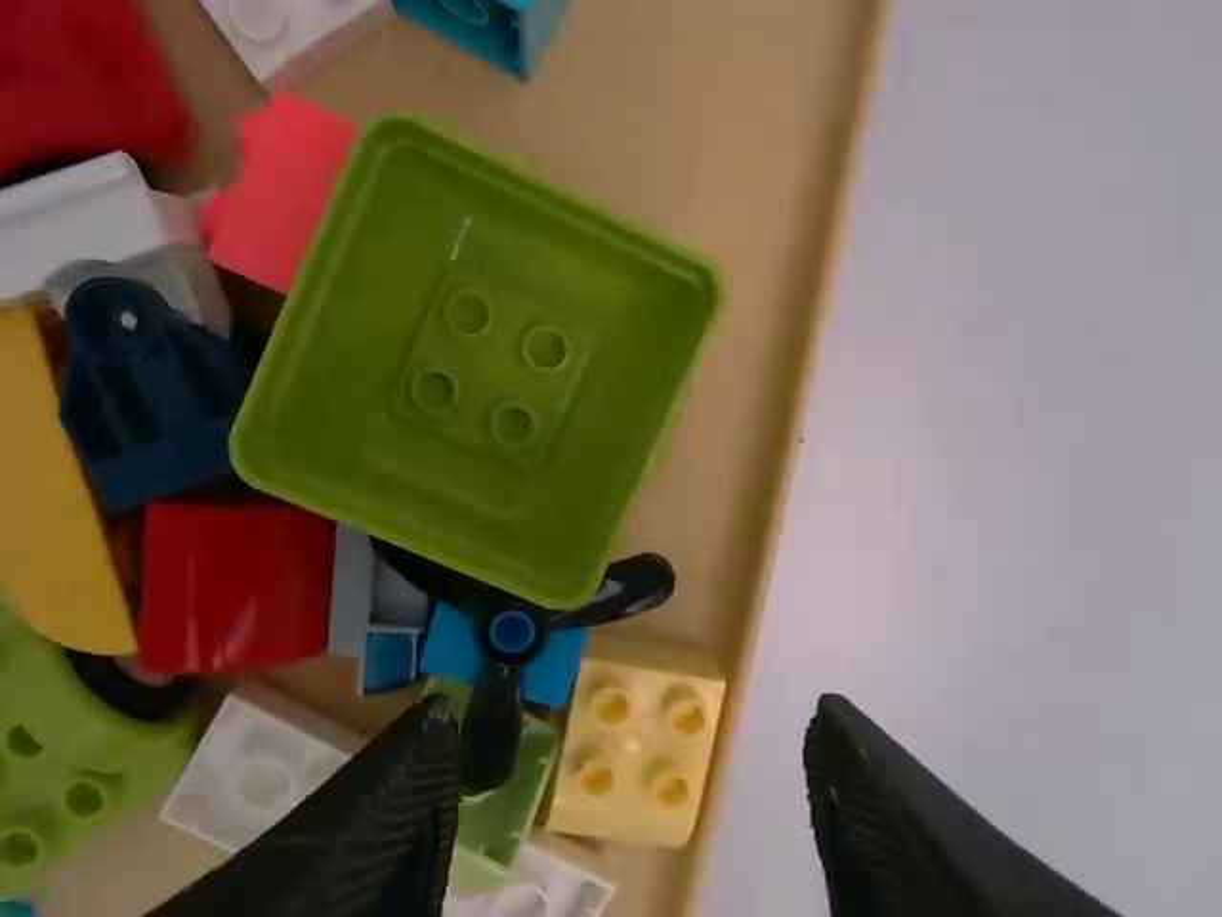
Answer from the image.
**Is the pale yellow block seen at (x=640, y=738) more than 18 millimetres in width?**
yes

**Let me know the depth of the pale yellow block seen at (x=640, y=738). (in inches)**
The pale yellow block seen at (x=640, y=738) sits about 6 inches away.

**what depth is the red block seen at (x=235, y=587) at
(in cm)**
It's about 14 centimetres away.

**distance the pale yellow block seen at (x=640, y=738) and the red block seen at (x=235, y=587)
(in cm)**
About 9 centimetres, straight-line.

